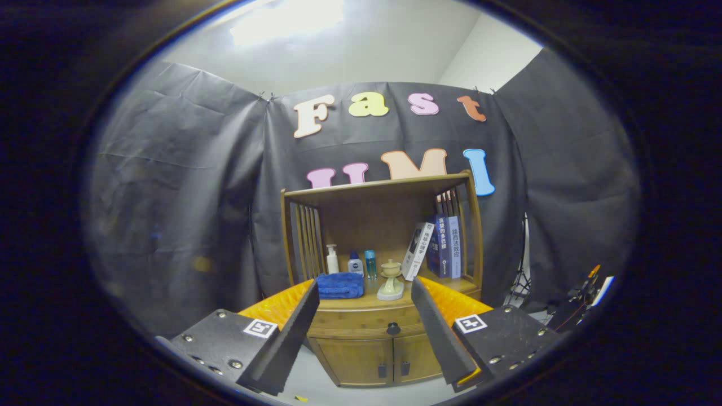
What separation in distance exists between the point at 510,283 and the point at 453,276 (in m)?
0.799

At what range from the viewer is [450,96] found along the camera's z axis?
1.103 meters

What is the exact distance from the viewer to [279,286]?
757 millimetres

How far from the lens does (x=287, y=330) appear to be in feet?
0.223

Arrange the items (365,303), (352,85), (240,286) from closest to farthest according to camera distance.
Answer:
(365,303), (240,286), (352,85)

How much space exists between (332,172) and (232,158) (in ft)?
1.784

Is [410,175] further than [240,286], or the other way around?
[410,175]

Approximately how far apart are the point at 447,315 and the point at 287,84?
1897mm

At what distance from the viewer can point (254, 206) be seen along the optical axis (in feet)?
2.693

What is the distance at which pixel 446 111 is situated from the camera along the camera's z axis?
105.3 cm

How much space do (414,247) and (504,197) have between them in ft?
2.398

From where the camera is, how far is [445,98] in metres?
1.094

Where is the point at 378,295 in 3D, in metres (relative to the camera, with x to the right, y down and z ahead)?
(0.040, 0.289, 0.493)

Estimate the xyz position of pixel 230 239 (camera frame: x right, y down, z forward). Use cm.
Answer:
(-59.9, 15.0, 65.9)

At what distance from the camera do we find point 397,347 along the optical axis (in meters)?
0.402

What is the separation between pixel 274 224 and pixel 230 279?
0.388 m

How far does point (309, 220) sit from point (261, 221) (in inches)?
12.52

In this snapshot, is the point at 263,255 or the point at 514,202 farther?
the point at 514,202

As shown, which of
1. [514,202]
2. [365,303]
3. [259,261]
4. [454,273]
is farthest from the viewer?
[514,202]

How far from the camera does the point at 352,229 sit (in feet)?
2.748

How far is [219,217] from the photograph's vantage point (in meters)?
0.607

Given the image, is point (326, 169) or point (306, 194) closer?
point (306, 194)

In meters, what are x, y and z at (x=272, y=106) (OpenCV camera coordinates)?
(-0.698, -0.894, 1.046)
